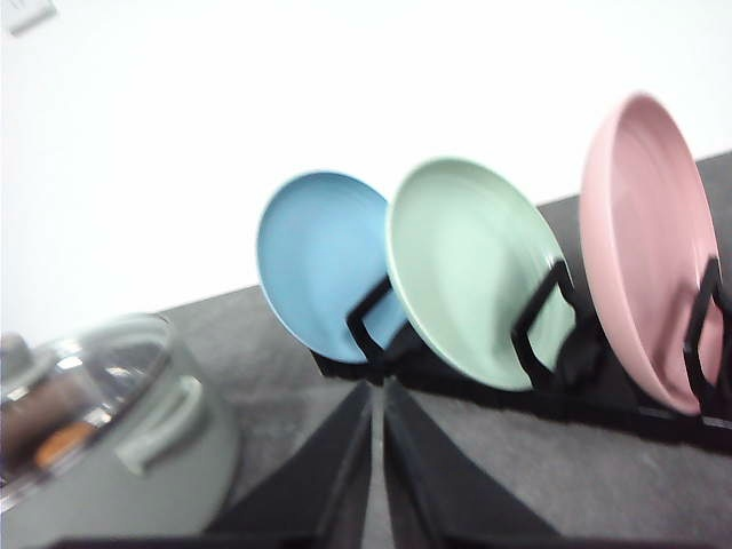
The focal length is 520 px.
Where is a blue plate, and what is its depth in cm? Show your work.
Location: (321, 252)
Edge pixels: (321, 173), (321, 353)
Size in pixels = 353 − 173 = 180 px
Real size ≈ 19.1 cm
Distance = focal length × real size ÷ size in pixels = 520 × 19.1 ÷ 180 = 55.2 cm
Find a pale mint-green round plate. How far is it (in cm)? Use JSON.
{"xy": [471, 251], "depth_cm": 45.4}
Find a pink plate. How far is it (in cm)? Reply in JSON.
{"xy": [649, 243], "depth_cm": 37.2}
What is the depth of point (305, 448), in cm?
9.1
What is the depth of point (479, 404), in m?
0.434
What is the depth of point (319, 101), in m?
0.730
